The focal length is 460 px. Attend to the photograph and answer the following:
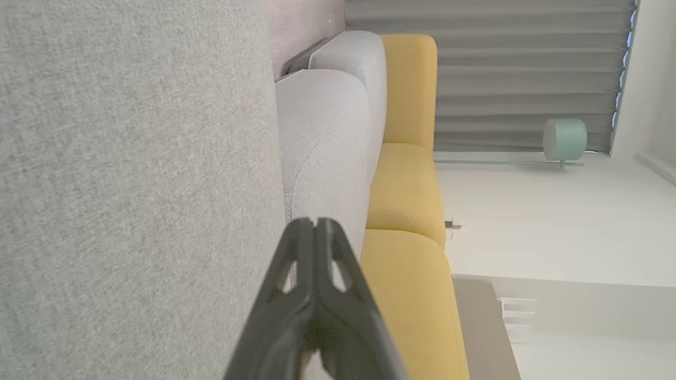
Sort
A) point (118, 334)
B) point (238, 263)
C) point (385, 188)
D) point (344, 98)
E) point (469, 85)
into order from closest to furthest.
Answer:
point (118, 334)
point (238, 263)
point (344, 98)
point (385, 188)
point (469, 85)

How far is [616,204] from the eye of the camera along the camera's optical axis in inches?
108.84

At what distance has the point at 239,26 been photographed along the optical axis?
283mm

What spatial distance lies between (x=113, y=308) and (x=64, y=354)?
0.025 m

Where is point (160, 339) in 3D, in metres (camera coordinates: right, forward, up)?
(-0.076, 0.192, -0.064)

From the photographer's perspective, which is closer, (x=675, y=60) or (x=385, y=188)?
(x=385, y=188)

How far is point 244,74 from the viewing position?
292 mm

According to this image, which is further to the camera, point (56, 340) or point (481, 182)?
point (481, 182)

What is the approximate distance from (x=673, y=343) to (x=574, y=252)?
1.782ft

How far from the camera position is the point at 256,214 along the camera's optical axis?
314 mm

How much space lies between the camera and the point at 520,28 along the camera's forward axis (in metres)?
3.402

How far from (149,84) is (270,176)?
178mm

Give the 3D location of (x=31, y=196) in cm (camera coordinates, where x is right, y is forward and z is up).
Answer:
(-8.8, 12.6, -0.2)

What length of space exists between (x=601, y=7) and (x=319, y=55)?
2542mm

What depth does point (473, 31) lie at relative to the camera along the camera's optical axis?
3440 mm

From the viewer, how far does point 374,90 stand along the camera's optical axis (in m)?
1.861

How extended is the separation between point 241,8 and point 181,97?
11.4cm

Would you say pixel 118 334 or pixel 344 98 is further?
pixel 344 98

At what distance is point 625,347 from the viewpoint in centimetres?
200.7

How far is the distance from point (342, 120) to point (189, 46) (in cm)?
85.9

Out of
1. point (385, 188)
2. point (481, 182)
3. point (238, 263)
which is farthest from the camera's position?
point (481, 182)

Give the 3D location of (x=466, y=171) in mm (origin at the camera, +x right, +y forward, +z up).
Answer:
(912, 3360, 135)

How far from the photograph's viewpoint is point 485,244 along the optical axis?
2.314m
